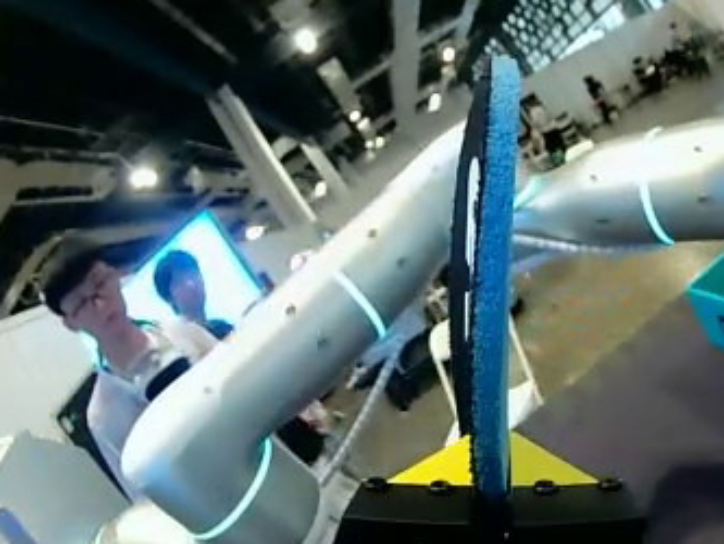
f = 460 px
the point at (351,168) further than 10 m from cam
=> no
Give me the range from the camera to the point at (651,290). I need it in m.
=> The camera's distance to the point at (651,290) comes out to 2.4 m.
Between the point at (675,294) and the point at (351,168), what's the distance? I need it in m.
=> The point at (675,294) and the point at (351,168) sit about 6.0 m from each other.
